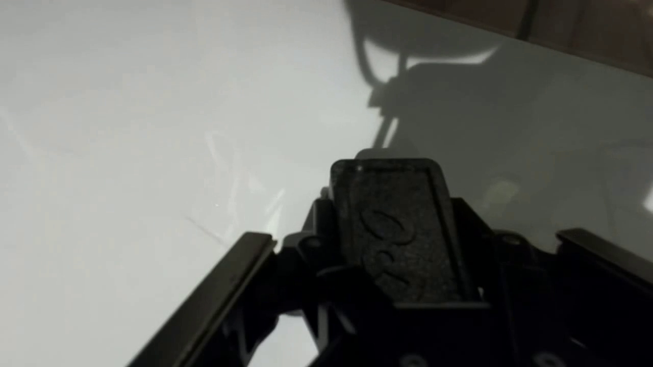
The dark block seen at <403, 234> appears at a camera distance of 5.6 in.
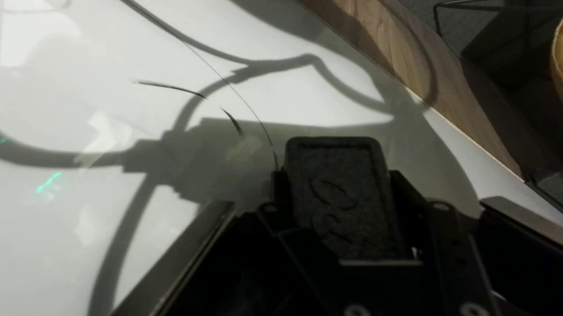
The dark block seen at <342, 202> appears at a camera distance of 5.6 in.
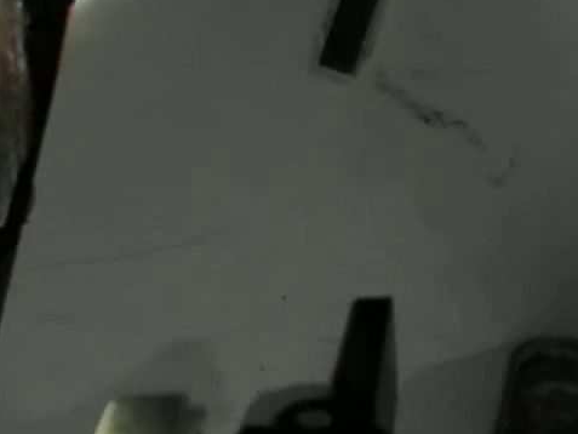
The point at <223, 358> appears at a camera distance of 8.6 in.
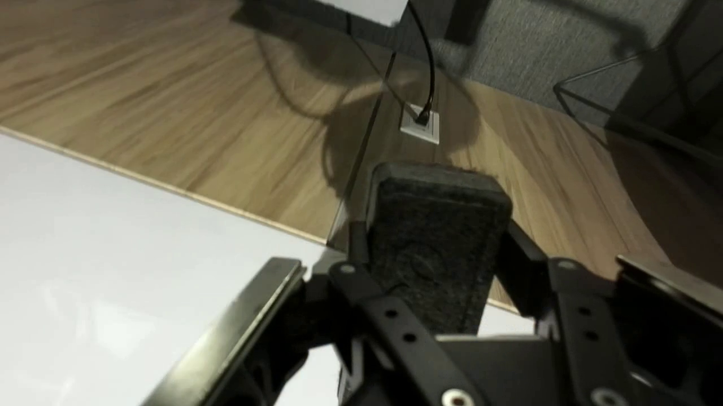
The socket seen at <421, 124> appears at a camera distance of 33.4 in.
